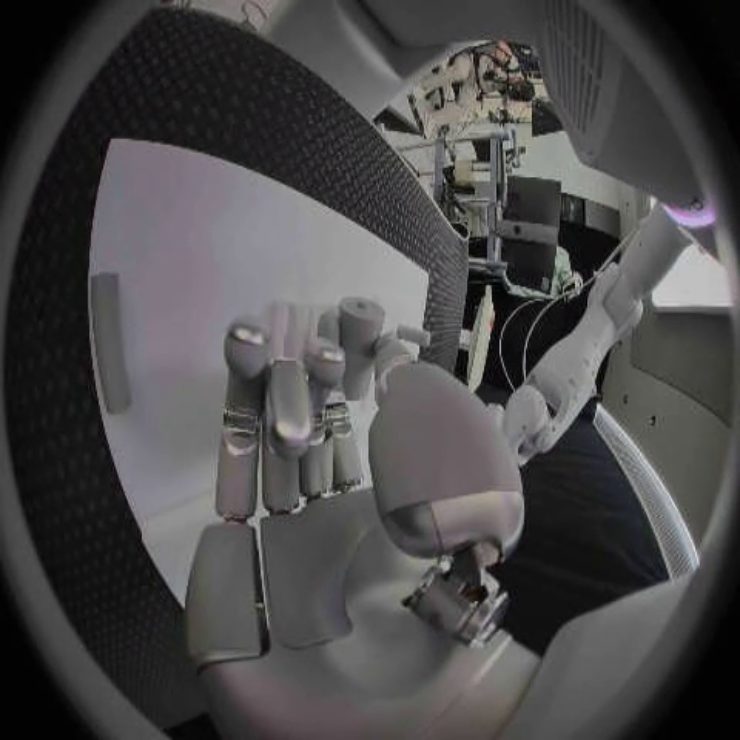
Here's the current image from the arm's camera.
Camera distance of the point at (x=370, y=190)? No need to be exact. 185 millimetres.
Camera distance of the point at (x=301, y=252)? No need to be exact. 139 millimetres.
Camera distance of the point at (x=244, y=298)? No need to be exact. 113 millimetres.
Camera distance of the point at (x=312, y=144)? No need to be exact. 121 millimetres.
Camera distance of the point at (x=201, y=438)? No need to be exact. 103 millimetres.
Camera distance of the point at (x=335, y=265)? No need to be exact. 168 millimetres.
